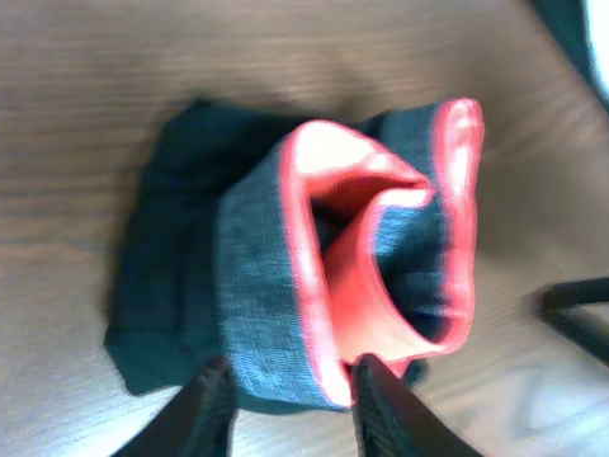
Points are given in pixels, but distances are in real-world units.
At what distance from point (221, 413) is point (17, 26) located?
263mm

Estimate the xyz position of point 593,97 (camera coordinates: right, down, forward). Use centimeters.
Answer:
(32.9, -15.0, 47.3)

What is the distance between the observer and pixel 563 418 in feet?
1.201

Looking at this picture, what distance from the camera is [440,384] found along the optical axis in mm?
316

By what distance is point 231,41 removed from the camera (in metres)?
0.290

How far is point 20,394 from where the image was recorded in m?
0.205

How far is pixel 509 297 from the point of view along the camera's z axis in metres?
0.362

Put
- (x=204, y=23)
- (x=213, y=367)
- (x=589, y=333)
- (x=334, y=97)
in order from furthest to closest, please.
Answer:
(x=334, y=97), (x=204, y=23), (x=589, y=333), (x=213, y=367)

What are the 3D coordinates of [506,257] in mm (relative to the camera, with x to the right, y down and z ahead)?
(180, 25, 369)

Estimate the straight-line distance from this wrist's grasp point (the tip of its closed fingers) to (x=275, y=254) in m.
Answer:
0.087

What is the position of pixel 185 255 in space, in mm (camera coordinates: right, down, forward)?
(-70, 16, 242)

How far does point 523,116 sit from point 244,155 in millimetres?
302

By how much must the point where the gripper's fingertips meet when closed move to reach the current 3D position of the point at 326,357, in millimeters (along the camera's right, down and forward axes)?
(12, 18, 72)

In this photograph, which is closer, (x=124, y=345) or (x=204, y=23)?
(x=124, y=345)

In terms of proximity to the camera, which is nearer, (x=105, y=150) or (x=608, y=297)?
(x=608, y=297)

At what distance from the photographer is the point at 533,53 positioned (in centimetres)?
44.0

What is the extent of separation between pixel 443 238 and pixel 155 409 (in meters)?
0.187

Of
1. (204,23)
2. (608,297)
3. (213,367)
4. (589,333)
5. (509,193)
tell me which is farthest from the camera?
(509,193)

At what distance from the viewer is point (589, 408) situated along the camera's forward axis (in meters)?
0.382

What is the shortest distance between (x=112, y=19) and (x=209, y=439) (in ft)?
0.889

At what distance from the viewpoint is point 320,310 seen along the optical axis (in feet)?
0.558

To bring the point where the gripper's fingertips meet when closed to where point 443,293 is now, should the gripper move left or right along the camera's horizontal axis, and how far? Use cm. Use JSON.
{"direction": "right", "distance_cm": 7.6}

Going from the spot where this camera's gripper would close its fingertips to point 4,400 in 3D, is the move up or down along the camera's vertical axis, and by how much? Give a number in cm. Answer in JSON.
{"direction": "down", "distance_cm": 5.3}

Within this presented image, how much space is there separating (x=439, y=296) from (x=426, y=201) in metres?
0.052

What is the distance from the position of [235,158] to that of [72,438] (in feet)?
0.601

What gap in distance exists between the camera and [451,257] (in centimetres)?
22.0

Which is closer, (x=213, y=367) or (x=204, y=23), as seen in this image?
(x=213, y=367)
